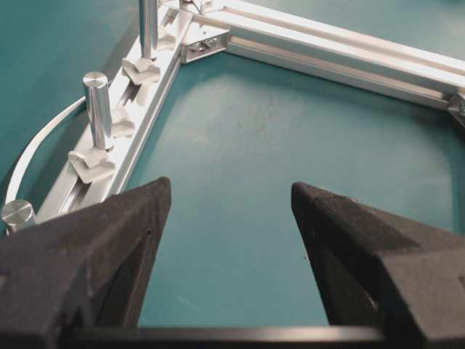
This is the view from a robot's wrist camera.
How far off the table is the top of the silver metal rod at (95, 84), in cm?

8 centimetres.

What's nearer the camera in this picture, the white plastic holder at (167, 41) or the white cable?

The white cable.

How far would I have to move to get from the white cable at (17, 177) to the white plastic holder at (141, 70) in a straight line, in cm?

10 centimetres.

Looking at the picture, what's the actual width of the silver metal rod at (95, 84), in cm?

1 centimetre.

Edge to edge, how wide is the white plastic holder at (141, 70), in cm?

2 centimetres.

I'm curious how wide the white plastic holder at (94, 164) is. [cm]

2 centimetres.

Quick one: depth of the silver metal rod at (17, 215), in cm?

18 centimetres.

